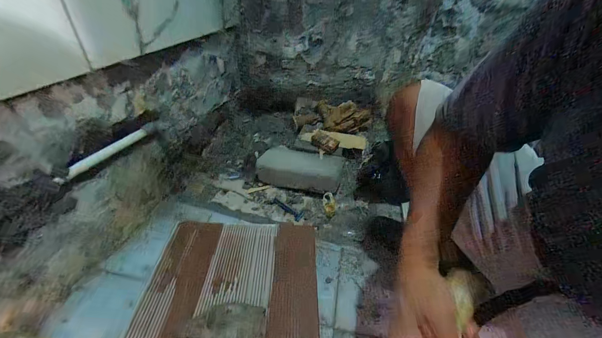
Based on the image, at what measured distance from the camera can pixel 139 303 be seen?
1.896ft

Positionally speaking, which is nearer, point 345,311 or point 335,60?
point 345,311

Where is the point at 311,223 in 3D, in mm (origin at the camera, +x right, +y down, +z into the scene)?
(33, 167, 792)

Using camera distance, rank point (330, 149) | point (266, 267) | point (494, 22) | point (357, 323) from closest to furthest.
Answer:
point (357, 323) < point (266, 267) < point (330, 149) < point (494, 22)

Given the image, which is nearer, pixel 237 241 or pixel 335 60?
pixel 237 241

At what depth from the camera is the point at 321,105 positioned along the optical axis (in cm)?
128.1

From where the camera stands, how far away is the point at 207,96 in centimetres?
98.4

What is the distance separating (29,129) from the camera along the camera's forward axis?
1.533ft

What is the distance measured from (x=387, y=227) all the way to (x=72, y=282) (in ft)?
2.641

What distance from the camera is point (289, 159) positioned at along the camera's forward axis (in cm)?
103.4

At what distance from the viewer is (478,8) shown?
1109mm

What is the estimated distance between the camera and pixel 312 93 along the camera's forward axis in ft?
4.339

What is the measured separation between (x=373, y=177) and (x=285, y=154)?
1.152 feet

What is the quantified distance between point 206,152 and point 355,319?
0.772m

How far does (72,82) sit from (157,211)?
0.386 meters

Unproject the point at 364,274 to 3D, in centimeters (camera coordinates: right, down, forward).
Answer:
(16.5, 27.5, 67.6)

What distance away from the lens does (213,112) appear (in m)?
1.040

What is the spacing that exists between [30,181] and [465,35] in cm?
156.2

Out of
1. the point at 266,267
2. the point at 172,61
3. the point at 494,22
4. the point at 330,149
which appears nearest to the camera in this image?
the point at 266,267

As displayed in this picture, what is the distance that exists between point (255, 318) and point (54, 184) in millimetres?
491

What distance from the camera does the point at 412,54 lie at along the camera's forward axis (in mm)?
1207

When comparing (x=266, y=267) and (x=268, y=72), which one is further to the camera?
(x=268, y=72)

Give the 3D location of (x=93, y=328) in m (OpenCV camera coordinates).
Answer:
(-0.435, 0.336, 0.548)
